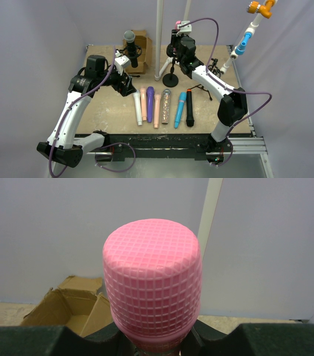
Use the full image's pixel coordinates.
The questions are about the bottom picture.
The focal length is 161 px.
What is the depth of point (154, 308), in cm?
6.1
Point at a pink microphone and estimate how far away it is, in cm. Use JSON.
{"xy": [153, 282], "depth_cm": 5.5}
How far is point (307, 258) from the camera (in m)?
0.414
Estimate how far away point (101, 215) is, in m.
0.387
